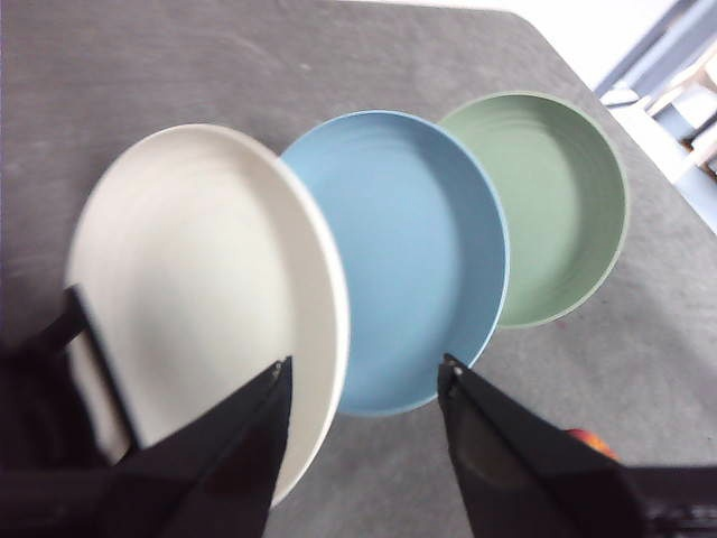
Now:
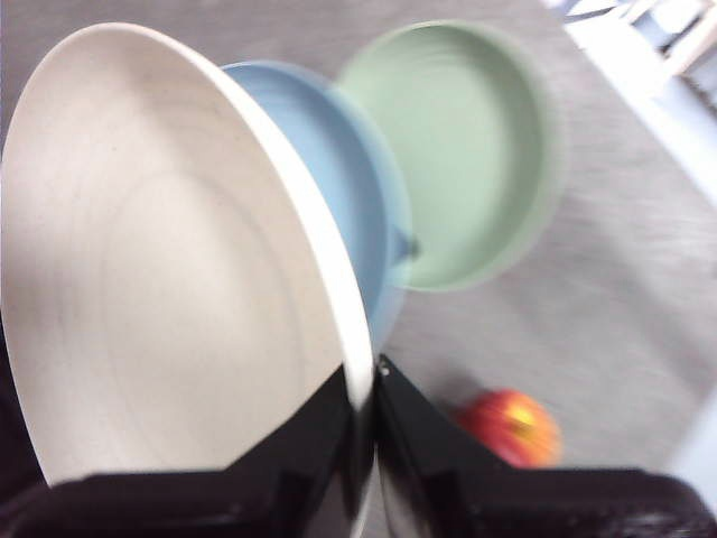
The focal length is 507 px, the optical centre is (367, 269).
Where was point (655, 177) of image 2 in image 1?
[696, 250]
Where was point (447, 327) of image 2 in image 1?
[508, 368]
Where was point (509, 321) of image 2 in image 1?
[564, 368]
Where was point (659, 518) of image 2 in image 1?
on the gripper
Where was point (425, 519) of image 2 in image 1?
on the gripper
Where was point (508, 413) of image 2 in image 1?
hidden
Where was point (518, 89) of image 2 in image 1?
[590, 152]
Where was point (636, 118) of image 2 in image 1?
[677, 195]
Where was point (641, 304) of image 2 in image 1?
[687, 366]
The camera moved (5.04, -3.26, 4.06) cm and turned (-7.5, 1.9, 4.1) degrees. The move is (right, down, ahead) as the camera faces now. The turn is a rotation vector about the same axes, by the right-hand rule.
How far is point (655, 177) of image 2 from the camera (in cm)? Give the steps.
In image 1: (696, 250)
Lens distortion: small
Corrected for the turn = (696, 250) rotated by (7.5, -1.9, -4.1) degrees = (673, 161)
Shift in x = 673 − 655 = 18 px
Pixels from centre = 673 − 367 = 306 px
Depth = (focal length × move right − pixels from centre × move ahead) ÷ shift = (507 × 5.04 − 306 × 4.06) ÷ 18 = (2555.28 − 1242.36) ÷ 18 = 1312.92 ÷ 18 = 72.9 cm
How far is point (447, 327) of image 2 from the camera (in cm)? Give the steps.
In image 1: (508, 368)
Lens distortion: small
Corrected for the turn = (508, 368) rotated by (7.5, -1.9, -4.1) degrees = (492, 291)
Shift in x = 492 − 447 = 45 px
Pixels from centre = 492 − 367 = 125 px
Depth = (focal length × move right − pixels from centre × move ahead) ÷ shift = (507 × 5.04 − 125 × 4.06) ÷ 45 = (2555.28 − 507.5) ÷ 45 = 2047.78 ÷ 45 = 45.5 cm
